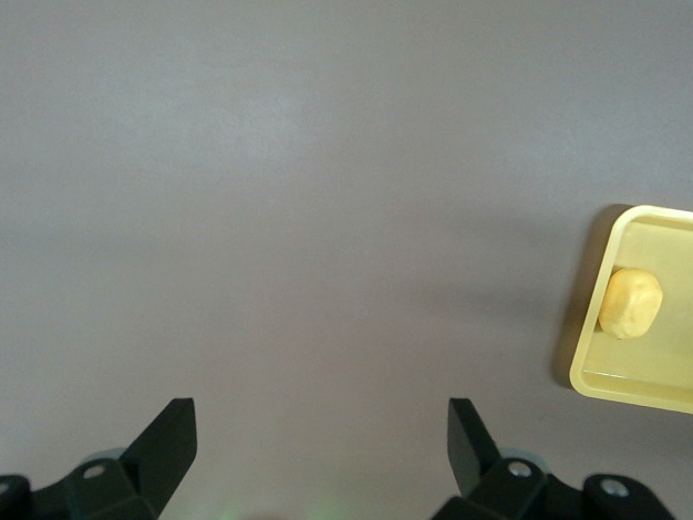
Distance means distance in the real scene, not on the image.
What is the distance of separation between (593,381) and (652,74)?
393 millimetres

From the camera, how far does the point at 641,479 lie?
0.61m

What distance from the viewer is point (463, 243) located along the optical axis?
0.56 metres

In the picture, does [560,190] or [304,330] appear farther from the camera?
[304,330]

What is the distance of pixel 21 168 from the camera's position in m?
0.59

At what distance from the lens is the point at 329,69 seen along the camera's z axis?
1.753 ft

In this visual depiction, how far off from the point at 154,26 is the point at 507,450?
2.449 ft

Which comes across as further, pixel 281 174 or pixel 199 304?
pixel 199 304

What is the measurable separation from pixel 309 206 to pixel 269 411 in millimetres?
311

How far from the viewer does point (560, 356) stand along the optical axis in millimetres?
585

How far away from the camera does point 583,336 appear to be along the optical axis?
562mm

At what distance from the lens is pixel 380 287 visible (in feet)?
1.92

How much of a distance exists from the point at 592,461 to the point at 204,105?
0.73m

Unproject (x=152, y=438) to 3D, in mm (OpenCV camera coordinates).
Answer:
(-55, 51, 121)

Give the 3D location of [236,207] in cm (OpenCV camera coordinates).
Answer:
(-14.8, -7.1, 57.8)

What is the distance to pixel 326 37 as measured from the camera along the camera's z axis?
527 mm

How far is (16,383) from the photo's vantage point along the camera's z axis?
0.66 meters

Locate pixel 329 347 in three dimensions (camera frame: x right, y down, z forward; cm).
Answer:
(-2.4, 12.5, 60.8)

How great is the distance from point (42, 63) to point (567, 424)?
2.831ft

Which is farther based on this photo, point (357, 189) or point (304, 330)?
point (304, 330)

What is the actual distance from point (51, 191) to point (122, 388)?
30.4cm
